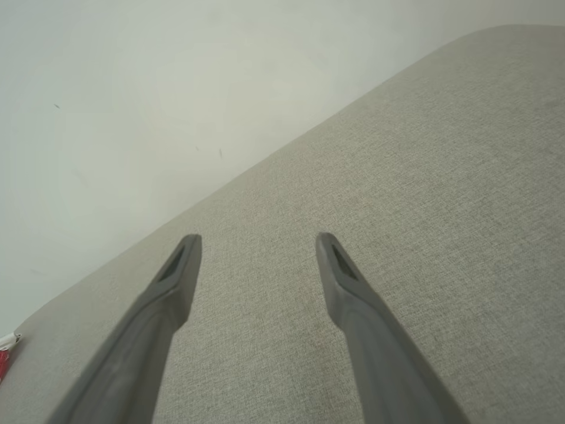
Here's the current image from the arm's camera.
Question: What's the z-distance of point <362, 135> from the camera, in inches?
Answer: 12.0 in

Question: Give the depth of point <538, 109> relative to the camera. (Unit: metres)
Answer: 0.212 m

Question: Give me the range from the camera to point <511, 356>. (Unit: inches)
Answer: 5.0 in

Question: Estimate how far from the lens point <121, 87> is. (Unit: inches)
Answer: 18.3 in

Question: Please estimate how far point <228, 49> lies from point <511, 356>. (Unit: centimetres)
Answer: 49.9 cm

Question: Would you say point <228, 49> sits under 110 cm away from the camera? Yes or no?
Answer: yes

